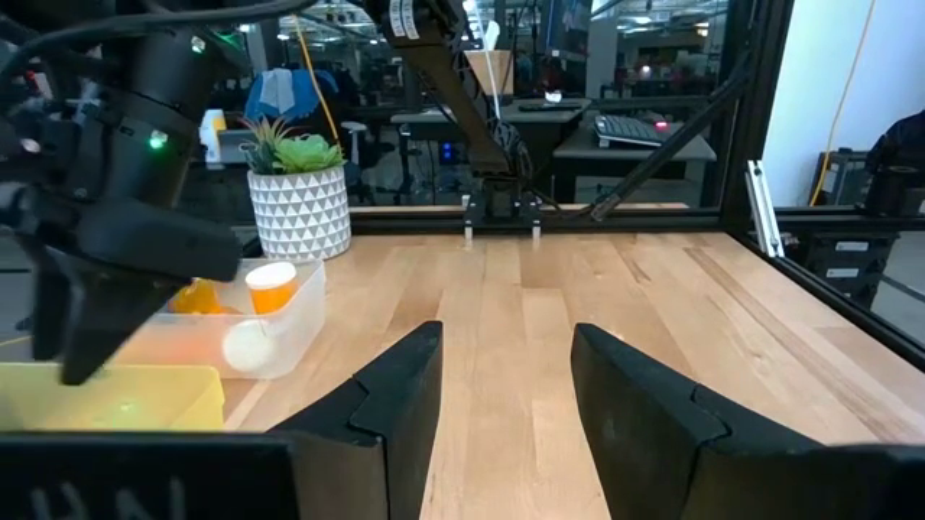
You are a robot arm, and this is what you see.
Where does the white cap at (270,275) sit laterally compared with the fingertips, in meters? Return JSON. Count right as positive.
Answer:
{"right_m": -0.200}
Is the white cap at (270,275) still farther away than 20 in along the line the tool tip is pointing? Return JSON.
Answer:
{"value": false}
